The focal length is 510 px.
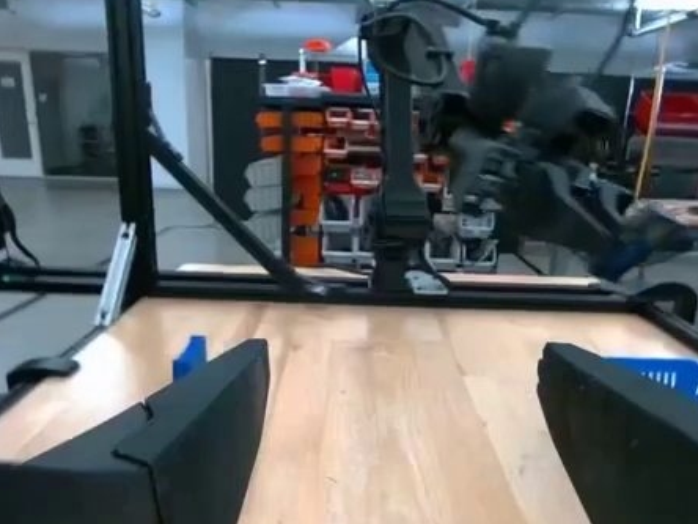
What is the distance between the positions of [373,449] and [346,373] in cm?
13.2

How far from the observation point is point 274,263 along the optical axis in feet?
2.418

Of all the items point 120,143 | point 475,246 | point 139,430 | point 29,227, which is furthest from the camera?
point 29,227

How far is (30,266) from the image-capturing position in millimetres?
780

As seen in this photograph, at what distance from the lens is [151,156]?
704 mm

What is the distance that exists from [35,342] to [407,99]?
2.621m

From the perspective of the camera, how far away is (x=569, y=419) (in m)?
0.090

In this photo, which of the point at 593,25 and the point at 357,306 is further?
the point at 593,25

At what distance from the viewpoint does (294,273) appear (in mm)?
743

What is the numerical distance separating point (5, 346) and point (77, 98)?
3.227 m

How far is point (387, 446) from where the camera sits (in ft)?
1.358

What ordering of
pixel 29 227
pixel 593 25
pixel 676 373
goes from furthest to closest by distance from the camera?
pixel 593 25 > pixel 29 227 > pixel 676 373

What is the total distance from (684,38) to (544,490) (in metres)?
5.742

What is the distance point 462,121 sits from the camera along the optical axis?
0.485m

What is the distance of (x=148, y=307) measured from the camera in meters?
0.699

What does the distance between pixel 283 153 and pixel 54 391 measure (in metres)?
2.246

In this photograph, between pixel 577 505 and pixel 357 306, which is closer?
pixel 577 505

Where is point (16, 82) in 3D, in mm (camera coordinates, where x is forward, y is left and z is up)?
(4857, 3174, 1709)

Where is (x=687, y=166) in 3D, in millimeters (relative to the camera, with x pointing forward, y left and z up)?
(3063, -2055, 581)

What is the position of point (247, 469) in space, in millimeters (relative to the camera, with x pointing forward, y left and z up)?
(91, 18, -38)

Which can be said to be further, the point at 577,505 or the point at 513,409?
the point at 513,409

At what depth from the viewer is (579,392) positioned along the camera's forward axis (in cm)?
8.7

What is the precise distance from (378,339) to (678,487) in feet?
1.852
